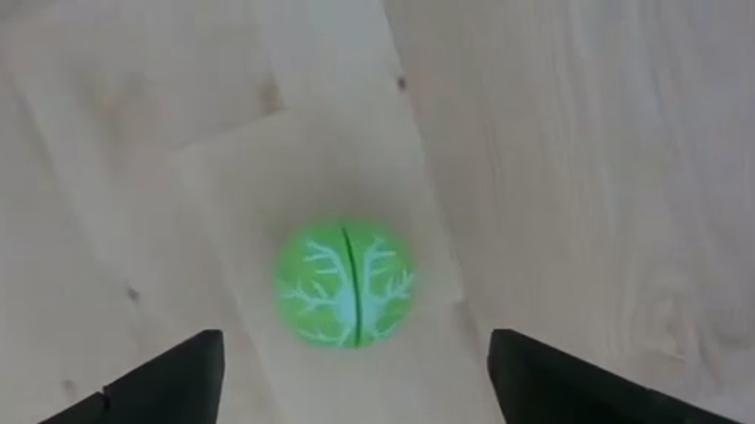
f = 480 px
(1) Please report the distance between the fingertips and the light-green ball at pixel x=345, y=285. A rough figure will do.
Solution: 5 cm.
